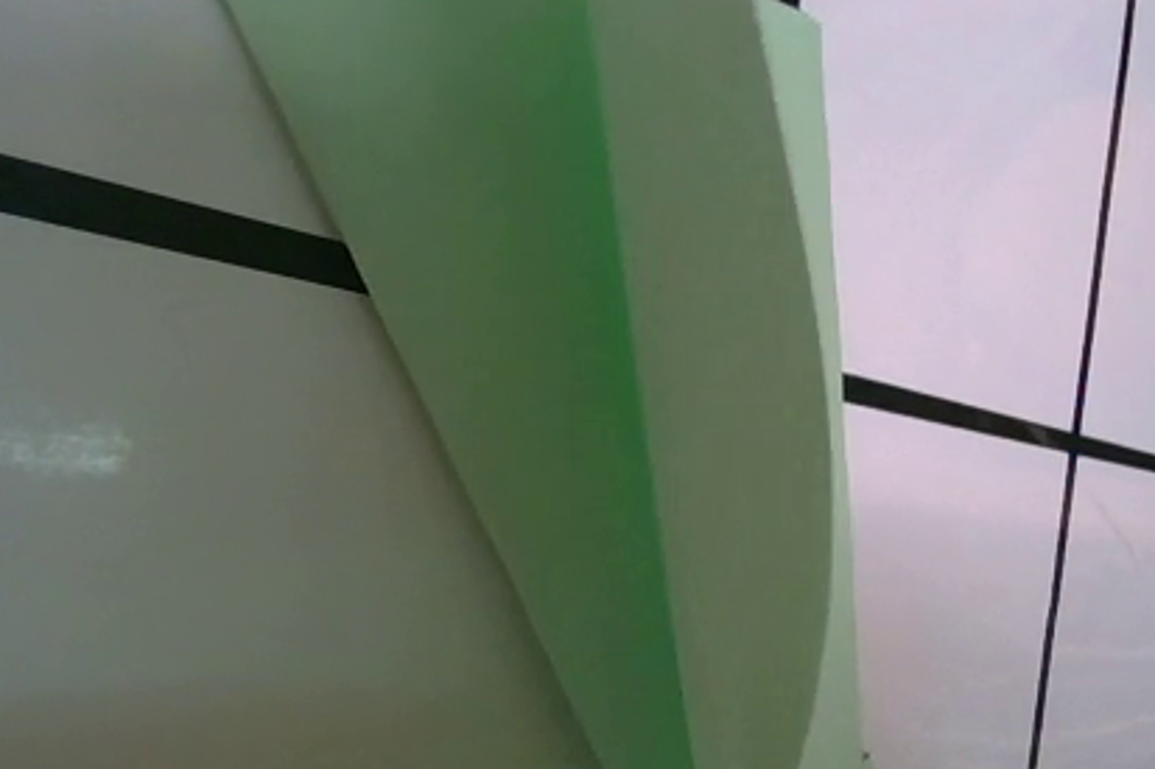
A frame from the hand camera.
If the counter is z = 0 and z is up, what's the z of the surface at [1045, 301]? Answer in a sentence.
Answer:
Its height is 0 millimetres.
